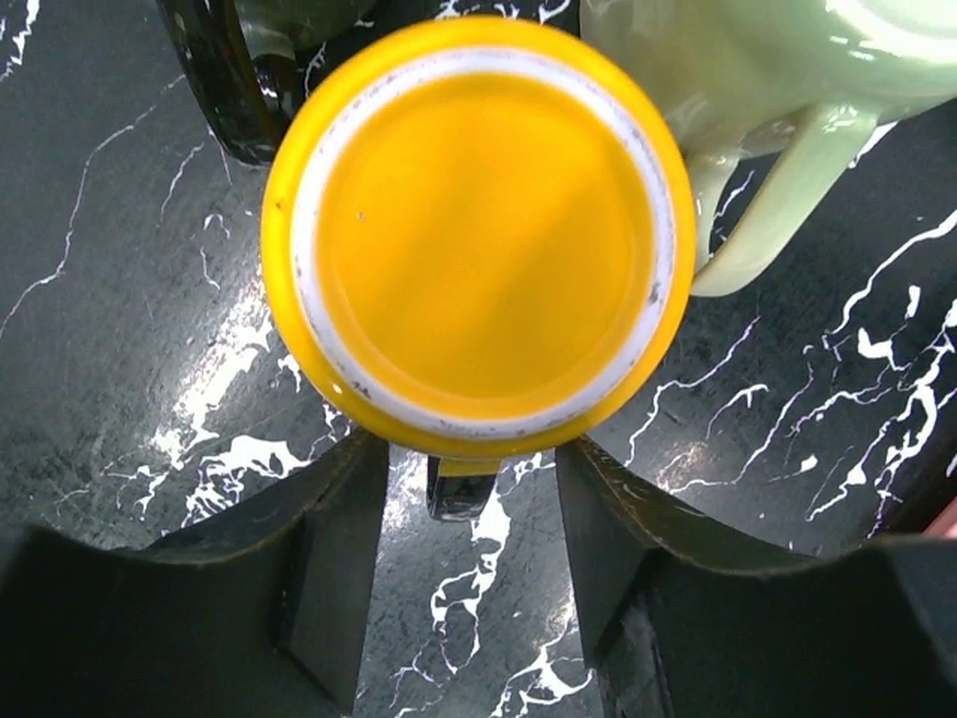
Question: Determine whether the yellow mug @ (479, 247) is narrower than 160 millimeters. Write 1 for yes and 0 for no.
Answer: 1

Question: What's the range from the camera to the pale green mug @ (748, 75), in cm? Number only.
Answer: 11.6

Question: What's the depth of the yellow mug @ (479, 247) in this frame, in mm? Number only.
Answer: 102

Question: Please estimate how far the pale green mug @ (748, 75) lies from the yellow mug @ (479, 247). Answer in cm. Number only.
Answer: 6.7

